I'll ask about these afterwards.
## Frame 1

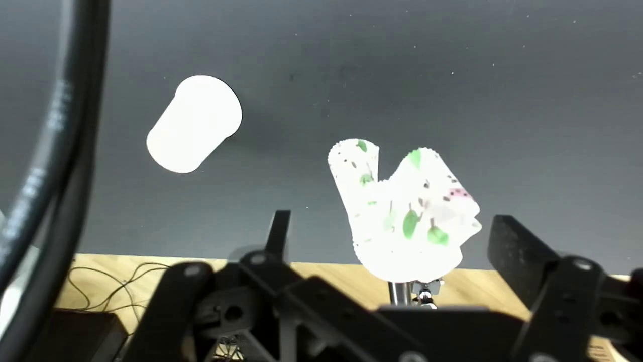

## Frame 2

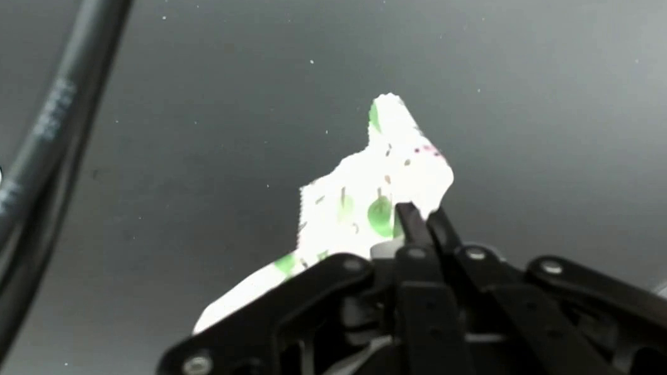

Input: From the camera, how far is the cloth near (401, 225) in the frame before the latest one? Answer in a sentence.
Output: The z-distance from the camera to the cloth near (401, 225) in the frame before the latest one is 22.3 centimetres.
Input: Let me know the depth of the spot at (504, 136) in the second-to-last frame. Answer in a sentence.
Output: The distance between the camera and the spot at (504, 136) in the second-to-last frame comes out to 48.2 centimetres.
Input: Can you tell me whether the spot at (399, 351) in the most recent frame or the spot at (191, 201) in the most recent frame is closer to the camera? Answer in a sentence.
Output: Of the spot at (191, 201) in the most recent frame and the spot at (399, 351) in the most recent frame, the one nearer the lens is the spot at (399, 351) in the most recent frame.
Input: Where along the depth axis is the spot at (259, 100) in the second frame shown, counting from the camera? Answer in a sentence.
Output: The camera is separated from the spot at (259, 100) in the second frame shown by 39.2 centimetres.
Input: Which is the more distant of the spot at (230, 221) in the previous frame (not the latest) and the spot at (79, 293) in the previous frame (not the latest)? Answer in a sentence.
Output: Seen from the camera, of the spot at (230, 221) in the previous frame (not the latest) and the spot at (79, 293) in the previous frame (not the latest) the further one is the spot at (79, 293) in the previous frame (not the latest).
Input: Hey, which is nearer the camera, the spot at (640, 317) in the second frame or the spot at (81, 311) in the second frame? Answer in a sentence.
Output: Of the spot at (640, 317) in the second frame and the spot at (81, 311) in the second frame, the shallower in depth is the spot at (640, 317) in the second frame.
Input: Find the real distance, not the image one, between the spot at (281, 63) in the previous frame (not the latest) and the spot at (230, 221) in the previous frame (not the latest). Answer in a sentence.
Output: The distance from the spot at (281, 63) in the previous frame (not the latest) to the spot at (230, 221) in the previous frame (not the latest) is 28.8 centimetres.
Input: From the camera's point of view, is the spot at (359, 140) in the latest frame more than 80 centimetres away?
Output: no
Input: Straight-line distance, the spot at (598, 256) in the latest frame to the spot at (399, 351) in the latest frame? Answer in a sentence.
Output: The spot at (598, 256) in the latest frame and the spot at (399, 351) in the latest frame sit about 44.4 centimetres from each other.
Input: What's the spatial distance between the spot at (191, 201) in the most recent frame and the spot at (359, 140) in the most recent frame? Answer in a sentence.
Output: The real-world distance between the spot at (191, 201) in the most recent frame and the spot at (359, 140) in the most recent frame is approximately 16.1 centimetres.
